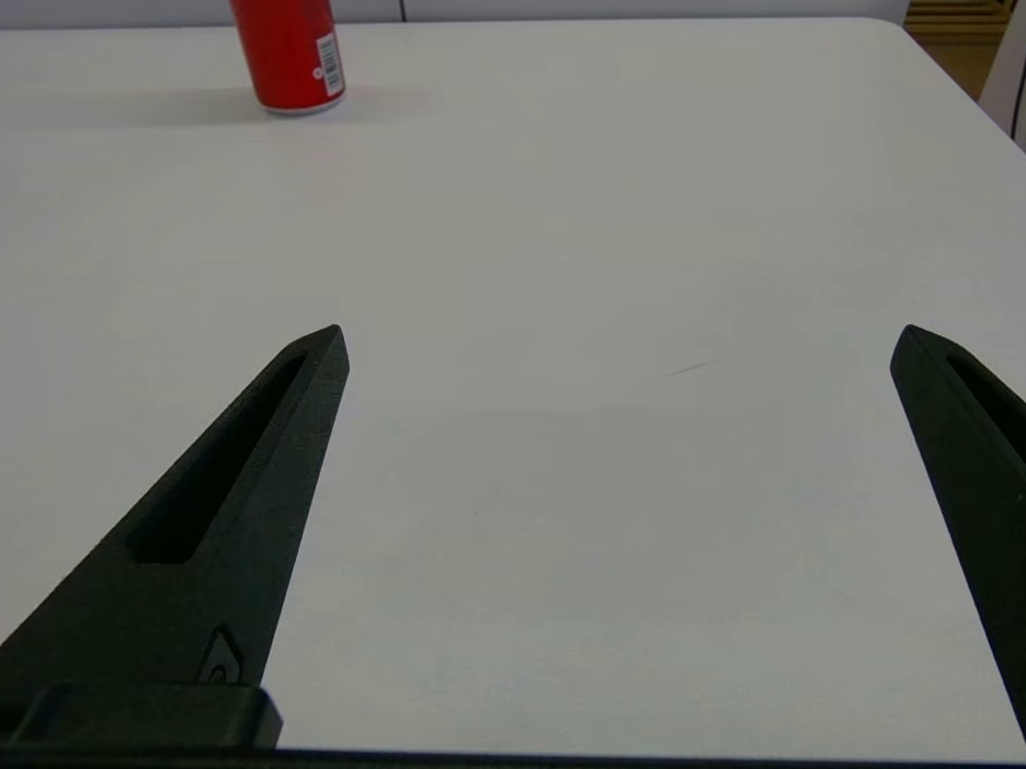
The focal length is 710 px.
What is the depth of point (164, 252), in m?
0.366
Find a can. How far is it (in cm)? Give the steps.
Pixel: (287, 44)
Endpoints: (243, 51), (335, 33)
Size in pixels = √((335 − 243)² + (51 − 33)²) = 94 px
Real size ≈ 5.9 cm
Distance = focal length × real size ÷ size in pixels = 710 × 5.9 ÷ 94 = 44.6 cm
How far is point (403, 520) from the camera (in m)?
0.256
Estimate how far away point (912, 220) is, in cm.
39.5
